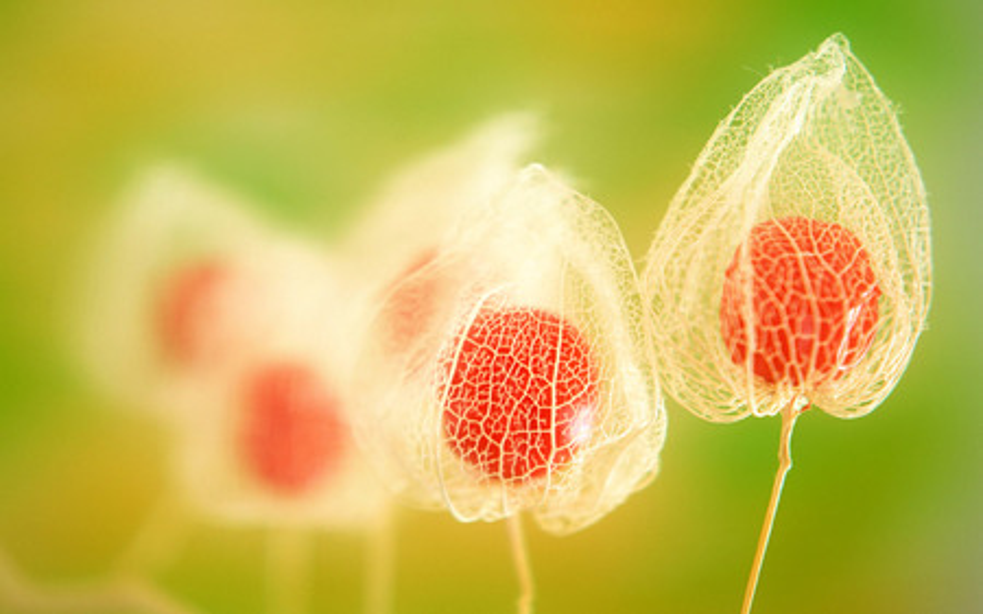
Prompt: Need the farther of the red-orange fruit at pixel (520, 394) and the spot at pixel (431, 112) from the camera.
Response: spot at pixel (431, 112)

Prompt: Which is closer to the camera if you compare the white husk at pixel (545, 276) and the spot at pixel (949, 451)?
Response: white husk at pixel (545, 276)

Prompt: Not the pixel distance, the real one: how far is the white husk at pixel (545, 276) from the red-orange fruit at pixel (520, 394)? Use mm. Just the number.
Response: 16

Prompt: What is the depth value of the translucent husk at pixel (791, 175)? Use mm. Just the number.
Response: 114

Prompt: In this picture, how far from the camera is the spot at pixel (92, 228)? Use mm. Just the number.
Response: 126

